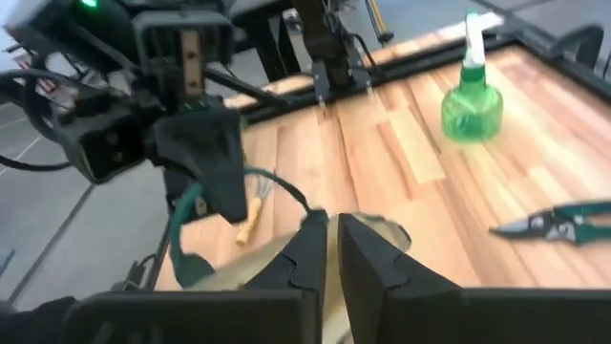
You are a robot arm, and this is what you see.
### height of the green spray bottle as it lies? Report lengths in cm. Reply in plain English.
Its top is 15.7 cm up.

